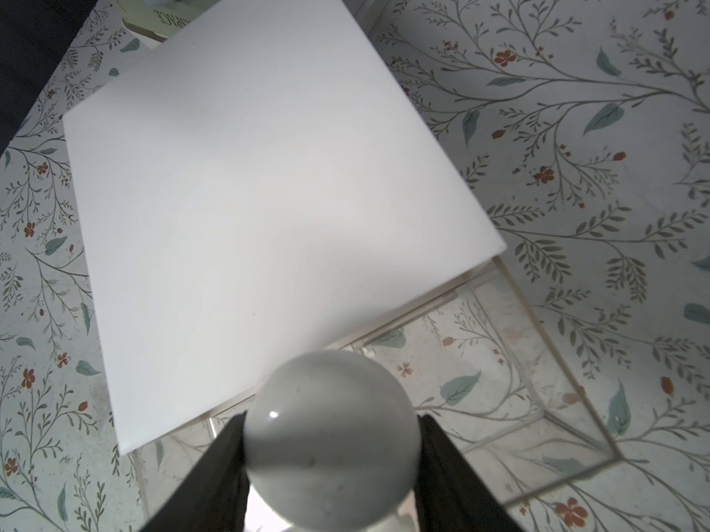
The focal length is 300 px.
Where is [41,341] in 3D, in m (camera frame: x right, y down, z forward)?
(-0.336, 0.076, 0.298)

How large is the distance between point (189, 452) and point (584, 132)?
0.406 metres

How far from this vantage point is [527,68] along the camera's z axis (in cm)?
26.2

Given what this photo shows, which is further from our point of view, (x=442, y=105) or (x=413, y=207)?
(x=442, y=105)

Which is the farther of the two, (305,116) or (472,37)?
(472,37)

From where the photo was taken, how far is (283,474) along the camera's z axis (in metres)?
0.075

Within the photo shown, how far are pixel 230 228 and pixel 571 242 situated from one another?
0.238 metres

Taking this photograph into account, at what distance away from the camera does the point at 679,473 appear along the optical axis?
7.77 inches

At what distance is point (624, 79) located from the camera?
0.247 metres

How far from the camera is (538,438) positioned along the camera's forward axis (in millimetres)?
212

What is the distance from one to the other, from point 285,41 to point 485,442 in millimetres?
255

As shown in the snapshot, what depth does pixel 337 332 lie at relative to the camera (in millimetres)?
102

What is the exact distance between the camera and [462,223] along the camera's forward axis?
0.102 meters

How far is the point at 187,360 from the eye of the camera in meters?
0.109

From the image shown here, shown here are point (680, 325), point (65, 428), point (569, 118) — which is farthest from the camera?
point (65, 428)

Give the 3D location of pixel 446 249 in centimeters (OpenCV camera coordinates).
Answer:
(3.0, -0.5, 10.1)

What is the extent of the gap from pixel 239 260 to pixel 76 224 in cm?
34.5
